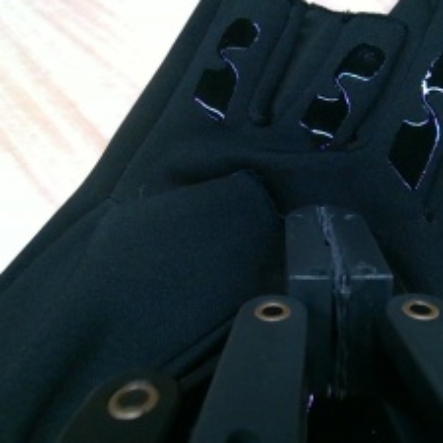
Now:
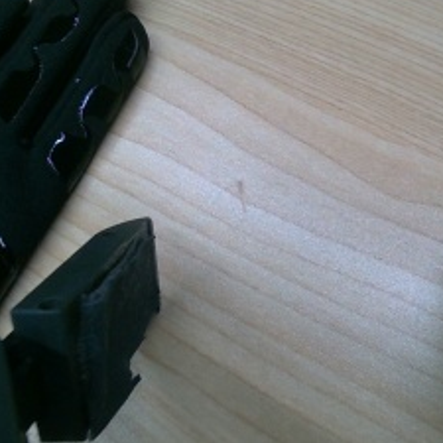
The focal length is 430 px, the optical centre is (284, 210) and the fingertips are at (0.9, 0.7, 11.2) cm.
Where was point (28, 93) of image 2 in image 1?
[429, 153]
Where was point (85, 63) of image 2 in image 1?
out of view
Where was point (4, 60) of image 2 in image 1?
[386, 104]
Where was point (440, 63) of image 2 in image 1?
out of view
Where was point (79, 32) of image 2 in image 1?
out of view
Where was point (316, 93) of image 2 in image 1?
out of view
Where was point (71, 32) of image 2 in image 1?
out of view
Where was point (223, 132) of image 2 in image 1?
out of view
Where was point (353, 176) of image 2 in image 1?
out of view
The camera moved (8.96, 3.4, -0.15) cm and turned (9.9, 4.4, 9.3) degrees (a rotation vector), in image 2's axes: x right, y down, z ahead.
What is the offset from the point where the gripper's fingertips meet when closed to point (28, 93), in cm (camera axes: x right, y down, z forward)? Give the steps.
Match in image 1: (429, 153)
Lens distortion: small
Corrected for the turn = (429, 153) rotated by (-9.9, -4.4, -9.3) degrees = (387, 209)
Disparity in x = 387 − 28 = 359 px
Pixels from centre = 387 − 284 = 103 px
Depth = (focal length × move right − pixels from centre × move ahead) / disparity = (430 × 8.96 − 103 × (-0.15)) / 359 = (3852.8 − (-15.45)) / 359 = 3868.25 / 359 = 10.8 cm
Right of the camera = (x − centre x) × depth / focal length = (28 − 284) × 10.8 / 430 = -6.4 cm
Down from the camera = (y − centre y) × depth / focal length = (93 − 210) × 10.8 / 430 = -2.9 cm
From the fingertips = (right, down, depth) − fingertips = (-6.4, -2.9, 10.8) − (0.9, 0.7, 11.2) = (-7.3, -3.6, -0.4) cm
Between the fingers? no
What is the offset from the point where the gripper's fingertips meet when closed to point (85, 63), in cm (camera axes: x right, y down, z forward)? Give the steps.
Match in image 1: out of view, so can't triangulate
Depth by eye ≈ 12.7 cm
Right of the camera = (x − centre x) × depth / focal length = (85 − 284) × 12.7 / 430 = -5.9 cm
Down from the camera = (y − centre y) × depth / focal length = (63 − 210) × 12.7 / 430 = -4.3 cm
From the fingertips = (right, down, depth) − fingertips = (-5.9, -4.3, 12.7) − (0.9, 0.7, 11.2) = (-6.8, -5.0, 1.5) cm
Between the fingers? no
